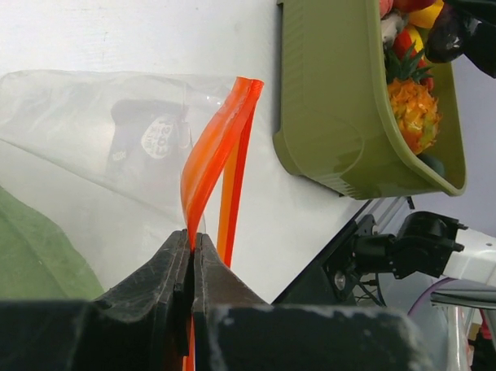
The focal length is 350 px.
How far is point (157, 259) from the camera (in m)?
0.11
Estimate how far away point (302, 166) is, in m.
0.48
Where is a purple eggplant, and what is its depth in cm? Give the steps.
Position in the image: (453, 28)
Endpoints: (431, 28), (465, 46)
Size in pixels = sqrt((465 - 431)^2 + (46 - 28)^2) = 38 px
True size ≈ 4.1 cm
Depth = focal length * true size / size in pixels = 350 * 4.1 / 38 = 37.8 cm
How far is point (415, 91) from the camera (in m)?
0.44
